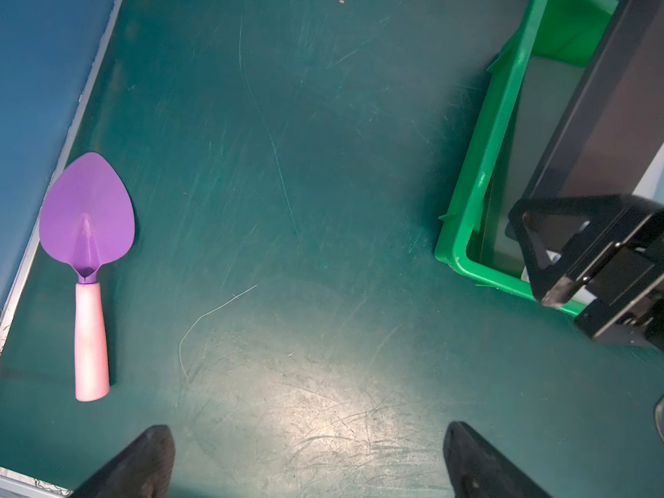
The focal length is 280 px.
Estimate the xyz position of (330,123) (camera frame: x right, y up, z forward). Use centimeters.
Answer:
(-0.2, 11.7, 28.5)

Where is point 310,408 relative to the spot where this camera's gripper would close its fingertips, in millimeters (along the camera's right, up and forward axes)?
(-16, -99, 186)

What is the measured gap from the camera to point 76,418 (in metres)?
0.24

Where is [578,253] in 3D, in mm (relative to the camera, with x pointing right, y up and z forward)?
(128, -3, 156)

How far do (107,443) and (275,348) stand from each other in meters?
0.18

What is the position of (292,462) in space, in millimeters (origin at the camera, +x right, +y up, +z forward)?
(-41, -205, 275)

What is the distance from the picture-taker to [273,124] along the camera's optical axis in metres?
0.28

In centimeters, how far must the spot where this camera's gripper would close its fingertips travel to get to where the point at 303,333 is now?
18.8

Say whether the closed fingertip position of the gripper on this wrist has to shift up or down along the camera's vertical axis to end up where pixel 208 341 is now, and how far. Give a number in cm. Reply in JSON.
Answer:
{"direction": "down", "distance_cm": 3.1}

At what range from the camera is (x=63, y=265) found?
9.57 inches

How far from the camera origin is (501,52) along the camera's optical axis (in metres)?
0.29

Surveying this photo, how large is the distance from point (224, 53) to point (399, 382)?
35.5cm

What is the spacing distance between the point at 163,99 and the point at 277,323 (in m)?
0.23

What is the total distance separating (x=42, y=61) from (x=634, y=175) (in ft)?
1.52

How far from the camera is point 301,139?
0.918ft

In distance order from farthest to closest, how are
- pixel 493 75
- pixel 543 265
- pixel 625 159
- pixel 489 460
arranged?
1. pixel 493 75
2. pixel 625 159
3. pixel 543 265
4. pixel 489 460

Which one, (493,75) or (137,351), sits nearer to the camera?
(137,351)

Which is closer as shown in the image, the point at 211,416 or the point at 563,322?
the point at 211,416

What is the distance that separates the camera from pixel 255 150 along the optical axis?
10.73 inches

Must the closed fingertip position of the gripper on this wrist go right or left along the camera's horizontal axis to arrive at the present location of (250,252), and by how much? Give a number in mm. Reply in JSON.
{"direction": "left", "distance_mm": 74}

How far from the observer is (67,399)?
0.24m

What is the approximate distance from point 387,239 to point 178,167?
0.22 meters

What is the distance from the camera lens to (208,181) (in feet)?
0.87

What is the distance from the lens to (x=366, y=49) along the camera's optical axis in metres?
0.29

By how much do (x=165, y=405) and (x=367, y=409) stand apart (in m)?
0.20

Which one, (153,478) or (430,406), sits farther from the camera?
(430,406)

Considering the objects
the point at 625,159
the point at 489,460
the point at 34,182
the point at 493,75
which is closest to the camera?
the point at 489,460
